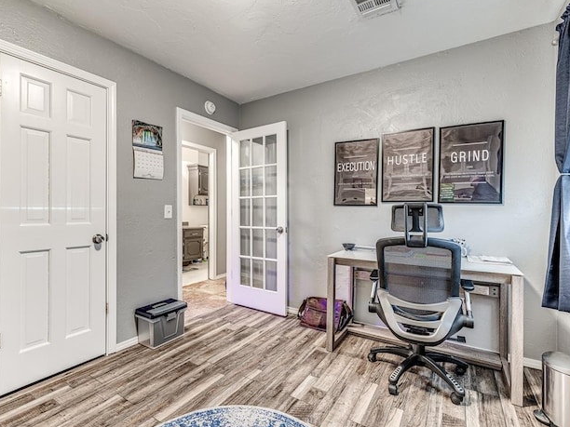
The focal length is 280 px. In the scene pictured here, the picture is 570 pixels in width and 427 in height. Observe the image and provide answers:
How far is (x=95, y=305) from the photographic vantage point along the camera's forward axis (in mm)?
2223

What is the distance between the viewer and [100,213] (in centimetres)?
225

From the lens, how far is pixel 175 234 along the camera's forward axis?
9.35ft

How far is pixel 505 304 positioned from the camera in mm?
2233

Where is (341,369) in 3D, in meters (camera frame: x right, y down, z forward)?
(0.43, 1.19, 2.15)

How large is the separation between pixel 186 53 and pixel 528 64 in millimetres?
2788

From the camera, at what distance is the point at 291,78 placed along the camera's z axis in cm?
302

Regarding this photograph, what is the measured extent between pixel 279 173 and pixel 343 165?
70 centimetres

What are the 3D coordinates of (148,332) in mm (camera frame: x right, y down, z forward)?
(-1199, 1045, 2450)

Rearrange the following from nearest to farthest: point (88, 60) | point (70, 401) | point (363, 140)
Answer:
point (70, 401)
point (88, 60)
point (363, 140)

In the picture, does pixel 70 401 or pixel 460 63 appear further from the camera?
pixel 460 63

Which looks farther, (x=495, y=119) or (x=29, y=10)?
(x=495, y=119)

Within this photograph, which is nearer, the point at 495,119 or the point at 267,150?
the point at 495,119

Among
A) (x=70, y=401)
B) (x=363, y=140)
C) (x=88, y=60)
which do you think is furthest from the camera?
(x=363, y=140)

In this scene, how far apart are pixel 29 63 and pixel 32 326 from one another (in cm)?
178

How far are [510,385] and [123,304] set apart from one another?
2.92m

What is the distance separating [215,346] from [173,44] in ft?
8.64

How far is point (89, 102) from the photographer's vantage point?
2.18 m

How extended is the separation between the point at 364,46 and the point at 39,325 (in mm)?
3296

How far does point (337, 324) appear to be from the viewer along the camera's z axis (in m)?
2.65

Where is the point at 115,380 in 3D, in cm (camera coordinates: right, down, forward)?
(-121, 118, 198)

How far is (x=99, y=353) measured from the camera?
2.25m

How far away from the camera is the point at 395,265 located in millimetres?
1911
